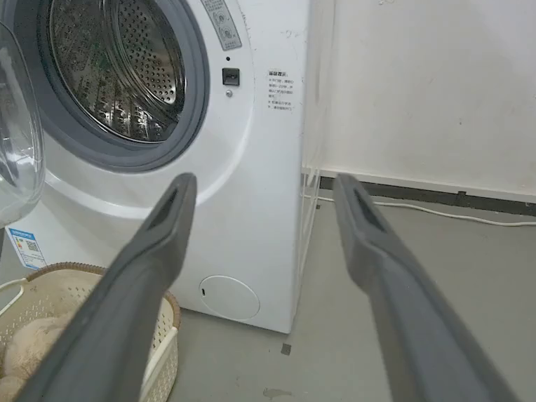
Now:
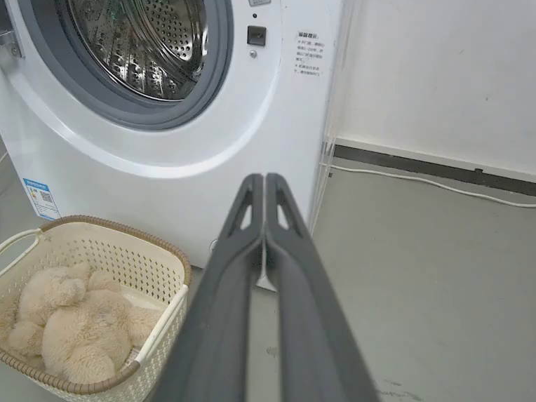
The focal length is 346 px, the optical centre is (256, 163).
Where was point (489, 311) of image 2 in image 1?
[486, 333]
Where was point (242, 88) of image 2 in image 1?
[221, 126]
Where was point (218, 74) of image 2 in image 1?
[197, 114]
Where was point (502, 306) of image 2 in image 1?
[499, 327]
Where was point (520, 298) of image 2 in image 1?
[516, 317]
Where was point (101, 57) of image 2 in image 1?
[86, 105]
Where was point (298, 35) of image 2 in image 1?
[268, 74]
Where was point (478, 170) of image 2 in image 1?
[461, 192]
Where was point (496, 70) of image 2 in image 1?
[465, 96]
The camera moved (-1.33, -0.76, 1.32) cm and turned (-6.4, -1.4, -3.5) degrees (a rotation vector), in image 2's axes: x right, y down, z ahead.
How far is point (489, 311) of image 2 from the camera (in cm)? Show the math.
In image 1: (486, 333)
Lens distortion: too large to triangulate
Estimated depth ≈ 64.3 cm
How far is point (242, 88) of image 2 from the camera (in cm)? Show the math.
In image 1: (221, 126)
Lens distortion: small
Without the rotation = (221, 126) rotated by (6.4, 1.4, 3.5) degrees = (233, 85)
Disparity in x = 233 − 242 = -9 px, too small to triangulate
Estimated depth ≈ 45.1 cm
